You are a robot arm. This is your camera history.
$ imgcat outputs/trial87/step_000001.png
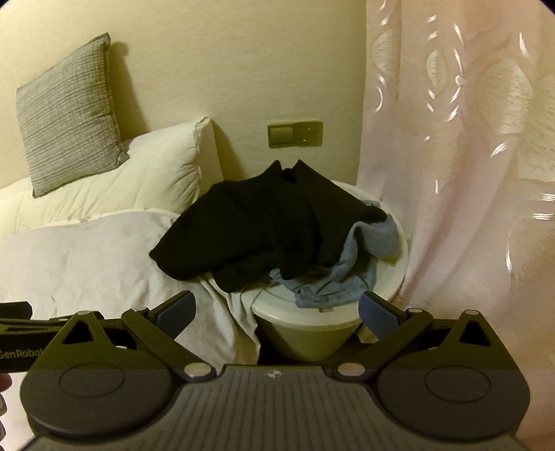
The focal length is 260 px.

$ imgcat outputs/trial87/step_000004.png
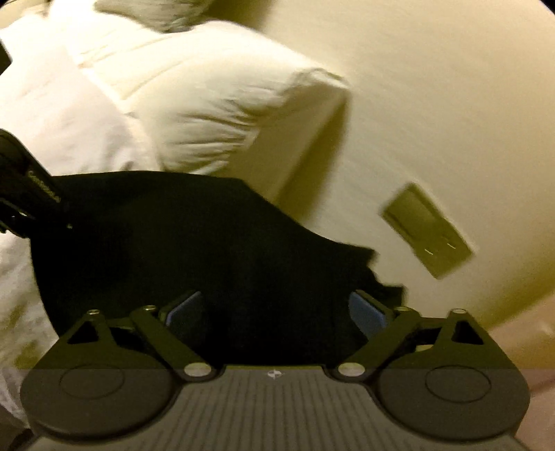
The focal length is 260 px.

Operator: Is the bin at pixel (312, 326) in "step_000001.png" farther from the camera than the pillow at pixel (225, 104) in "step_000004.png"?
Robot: yes
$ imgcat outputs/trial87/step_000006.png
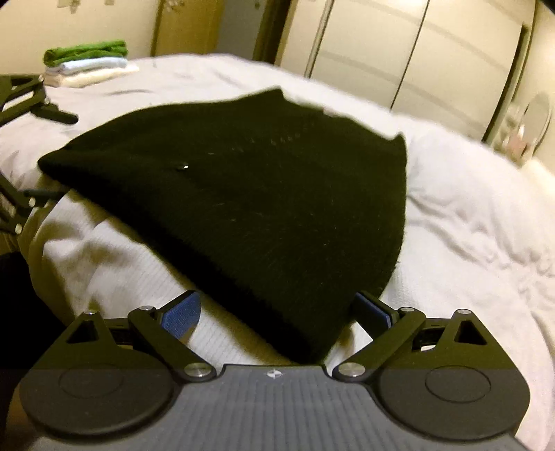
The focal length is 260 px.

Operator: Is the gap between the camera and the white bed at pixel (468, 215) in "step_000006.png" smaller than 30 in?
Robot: yes
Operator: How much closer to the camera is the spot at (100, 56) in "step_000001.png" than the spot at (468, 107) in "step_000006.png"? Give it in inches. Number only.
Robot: 43.9
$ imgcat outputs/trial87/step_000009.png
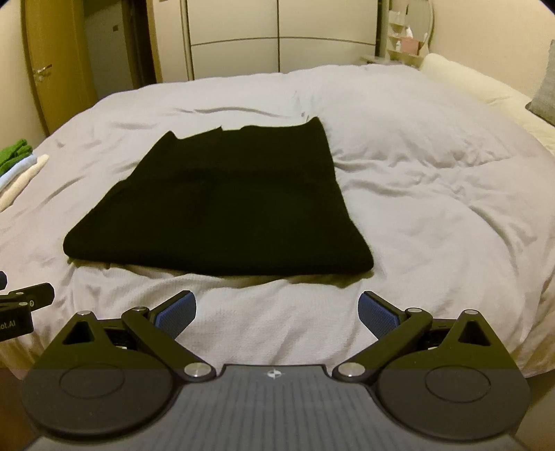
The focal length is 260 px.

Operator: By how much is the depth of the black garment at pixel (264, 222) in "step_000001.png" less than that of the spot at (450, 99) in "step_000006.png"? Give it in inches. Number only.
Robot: 42.1
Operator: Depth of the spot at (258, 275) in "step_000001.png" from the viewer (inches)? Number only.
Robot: 19.5
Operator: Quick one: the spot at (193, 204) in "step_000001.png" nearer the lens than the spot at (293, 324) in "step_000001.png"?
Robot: no
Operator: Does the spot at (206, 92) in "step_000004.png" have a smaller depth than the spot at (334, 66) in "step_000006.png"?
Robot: yes
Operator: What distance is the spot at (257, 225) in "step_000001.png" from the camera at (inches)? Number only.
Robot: 20.1
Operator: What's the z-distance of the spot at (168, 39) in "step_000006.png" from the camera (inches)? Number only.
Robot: 62.6
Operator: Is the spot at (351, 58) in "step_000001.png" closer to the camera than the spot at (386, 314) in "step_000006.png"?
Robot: no
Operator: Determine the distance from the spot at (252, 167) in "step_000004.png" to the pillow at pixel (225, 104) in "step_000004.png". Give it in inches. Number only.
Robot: 4.4
